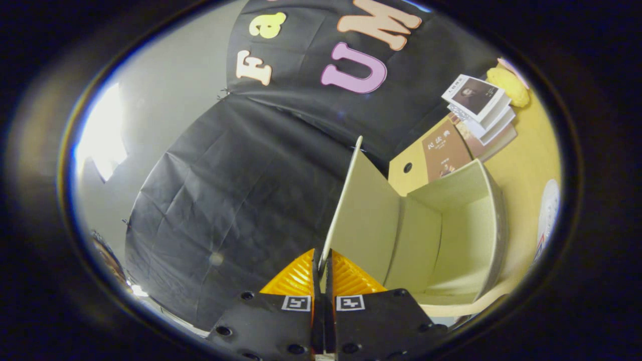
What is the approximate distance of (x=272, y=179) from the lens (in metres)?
0.816

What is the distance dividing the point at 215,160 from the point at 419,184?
1.001 meters

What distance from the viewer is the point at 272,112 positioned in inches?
37.24

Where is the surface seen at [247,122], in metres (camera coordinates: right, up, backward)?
(-0.495, 0.477, -0.897)

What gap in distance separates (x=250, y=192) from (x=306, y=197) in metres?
0.288

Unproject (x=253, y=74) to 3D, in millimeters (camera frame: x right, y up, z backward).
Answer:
(-469, 852, -764)

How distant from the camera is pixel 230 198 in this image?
2.323 feet

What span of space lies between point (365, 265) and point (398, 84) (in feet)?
2.867

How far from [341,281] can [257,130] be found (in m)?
1.017

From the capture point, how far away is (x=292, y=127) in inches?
37.22

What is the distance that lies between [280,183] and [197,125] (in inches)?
29.95

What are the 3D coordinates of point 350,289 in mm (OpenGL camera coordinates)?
(16, -70, -79)

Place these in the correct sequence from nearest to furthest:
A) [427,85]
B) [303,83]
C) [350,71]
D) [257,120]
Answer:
1. [427,85]
2. [350,71]
3. [303,83]
4. [257,120]

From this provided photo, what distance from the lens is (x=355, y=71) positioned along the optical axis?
617mm

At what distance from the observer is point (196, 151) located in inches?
28.47

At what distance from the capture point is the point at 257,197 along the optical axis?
754 millimetres

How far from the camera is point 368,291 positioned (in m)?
0.075

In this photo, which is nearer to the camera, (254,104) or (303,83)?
(303,83)

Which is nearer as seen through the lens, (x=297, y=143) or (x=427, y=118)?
(x=427, y=118)

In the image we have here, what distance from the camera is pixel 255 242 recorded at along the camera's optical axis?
0.667 meters

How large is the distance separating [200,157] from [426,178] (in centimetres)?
111.1

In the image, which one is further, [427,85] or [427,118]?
[427,118]

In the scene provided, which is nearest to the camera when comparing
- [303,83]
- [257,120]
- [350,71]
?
[350,71]
